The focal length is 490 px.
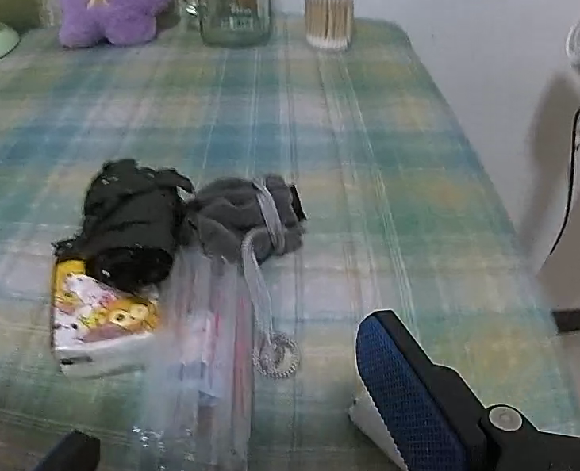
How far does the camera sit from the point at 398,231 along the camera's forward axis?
0.953 feet

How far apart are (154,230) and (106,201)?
35 mm

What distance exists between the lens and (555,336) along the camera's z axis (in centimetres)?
23.3

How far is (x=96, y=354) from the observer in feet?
0.637

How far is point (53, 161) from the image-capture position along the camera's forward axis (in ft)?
1.082

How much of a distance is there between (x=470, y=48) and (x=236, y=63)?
0.366 meters

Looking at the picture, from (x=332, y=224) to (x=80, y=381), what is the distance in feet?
0.543

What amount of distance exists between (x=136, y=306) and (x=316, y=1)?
39.5 cm

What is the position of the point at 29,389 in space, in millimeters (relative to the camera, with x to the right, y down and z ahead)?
(-114, 74, 194)

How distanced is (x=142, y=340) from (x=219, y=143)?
192 millimetres

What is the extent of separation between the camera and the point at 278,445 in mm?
189

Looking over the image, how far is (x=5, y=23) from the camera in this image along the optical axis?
0.573m

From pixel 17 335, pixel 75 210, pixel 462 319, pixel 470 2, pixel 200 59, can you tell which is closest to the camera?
pixel 17 335

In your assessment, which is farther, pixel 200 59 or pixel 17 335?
pixel 200 59

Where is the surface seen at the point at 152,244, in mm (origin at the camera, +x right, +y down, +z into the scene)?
(-56, 4, 196)

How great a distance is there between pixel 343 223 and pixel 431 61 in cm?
45.4

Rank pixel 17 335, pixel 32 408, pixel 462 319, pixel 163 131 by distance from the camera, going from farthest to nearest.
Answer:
pixel 163 131 > pixel 462 319 > pixel 17 335 > pixel 32 408

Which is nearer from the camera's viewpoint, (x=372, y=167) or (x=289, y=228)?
(x=289, y=228)

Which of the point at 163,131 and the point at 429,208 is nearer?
the point at 429,208

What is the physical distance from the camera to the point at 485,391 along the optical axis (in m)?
0.210

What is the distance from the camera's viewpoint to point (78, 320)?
0.657ft

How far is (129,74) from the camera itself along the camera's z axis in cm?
44.6

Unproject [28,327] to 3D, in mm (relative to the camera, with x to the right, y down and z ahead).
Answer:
(-130, 50, 220)
